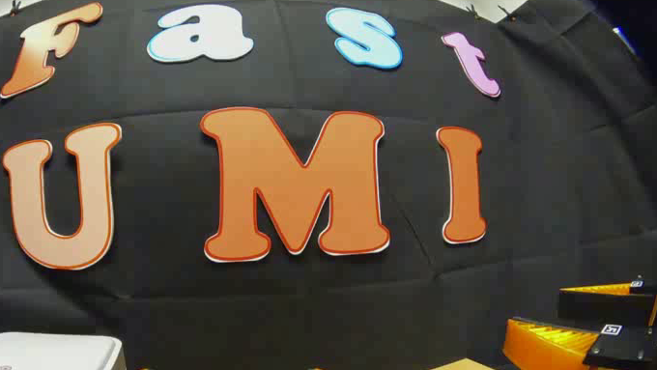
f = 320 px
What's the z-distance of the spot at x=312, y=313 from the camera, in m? around 0.595 metres
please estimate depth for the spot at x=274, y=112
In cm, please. around 60.5 centimetres
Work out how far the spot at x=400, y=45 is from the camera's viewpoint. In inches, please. around 29.9 inches
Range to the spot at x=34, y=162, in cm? around 44.2 centimetres
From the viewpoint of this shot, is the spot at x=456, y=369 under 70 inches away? yes
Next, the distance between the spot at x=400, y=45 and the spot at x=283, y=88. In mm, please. around 387 millimetres
